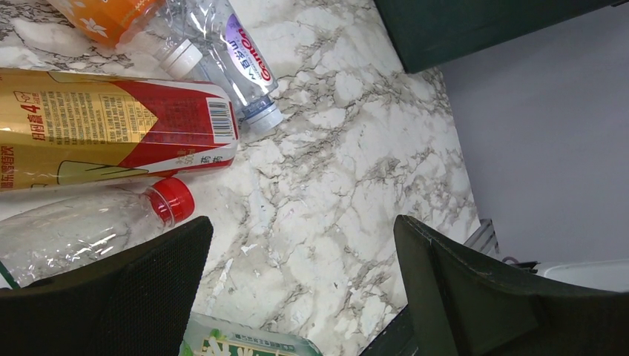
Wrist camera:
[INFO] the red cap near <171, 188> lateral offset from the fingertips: 9.1cm left
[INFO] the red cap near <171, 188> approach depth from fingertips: 5.5cm
